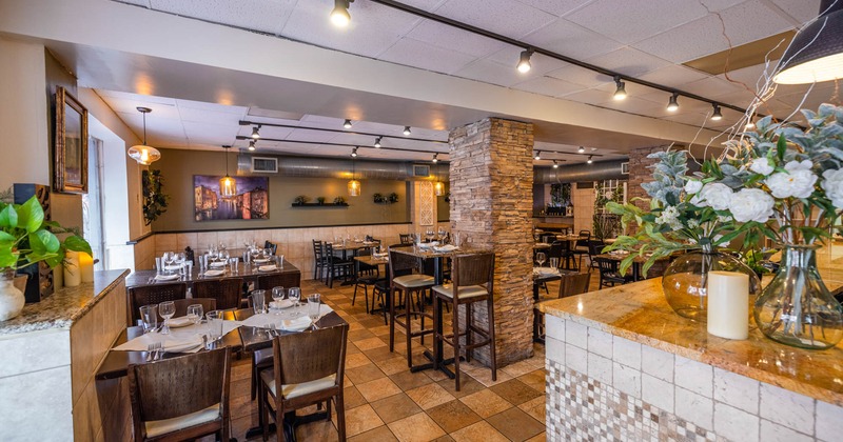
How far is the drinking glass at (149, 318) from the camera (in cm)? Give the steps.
Endpoints: (147, 304), (149, 332)
Physical size ≈ 17.2 cm
Apparent size = √((149 − 147)² + (332 − 304)²) = 28 px
Focal length ≈ 380 px
Depth = focal length × physical size ÷ apparent size = 380 × 17.2 ÷ 28 = 233.4 cm
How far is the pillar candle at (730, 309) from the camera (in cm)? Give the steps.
Endpoints: (728, 271), (728, 339)
Physical size ≈ 25.4 cm
Apparent size = 339 − 271 = 68 px
Depth = focal length × physical size ÷ apparent size = 380 × 25.4 ÷ 68 = 141.9 cm
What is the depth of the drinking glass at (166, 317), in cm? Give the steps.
Endpoints: (167, 301), (167, 334)
Physical size ≈ 20.7 cm
Apparent size = 334 − 301 = 33 px
Depth = focal length × physical size ÷ apparent size = 380 × 20.7 ÷ 33 = 238.4 cm
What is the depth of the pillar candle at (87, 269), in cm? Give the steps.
Endpoints: (85, 252), (87, 282)
Physical size ≈ 17.6 cm
Apparent size = √((87 − 85)² + (282 − 252)²) = 30 px
Depth = focal length × physical size ÷ apparent size = 380 × 17.6 ÷ 30 = 222.9 cm
